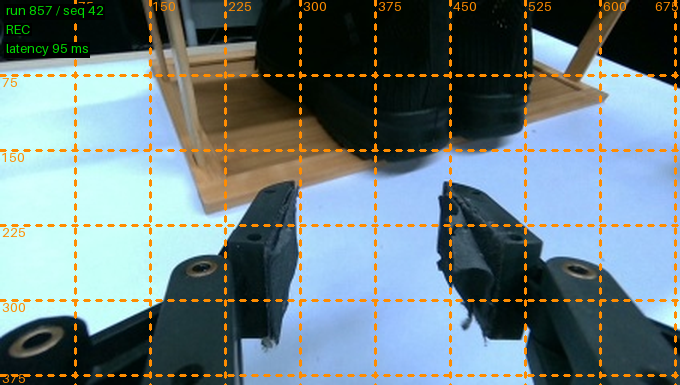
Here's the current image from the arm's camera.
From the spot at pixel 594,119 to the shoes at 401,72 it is 28.4 centimeters.
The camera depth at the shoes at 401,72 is 22.3 centimeters.
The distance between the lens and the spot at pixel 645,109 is 41.3 centimeters.
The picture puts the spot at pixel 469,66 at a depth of 26.9 centimeters.
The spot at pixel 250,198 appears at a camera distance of 22.8 centimeters.
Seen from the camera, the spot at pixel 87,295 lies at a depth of 17.1 centimeters.
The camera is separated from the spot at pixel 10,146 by 24.4 centimeters.
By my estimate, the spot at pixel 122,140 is 26.4 centimeters from the camera.
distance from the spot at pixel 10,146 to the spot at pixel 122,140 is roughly 7.0 centimeters
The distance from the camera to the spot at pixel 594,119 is 37.8 centimeters.
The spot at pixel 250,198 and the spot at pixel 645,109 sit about 47.3 centimeters from each other.
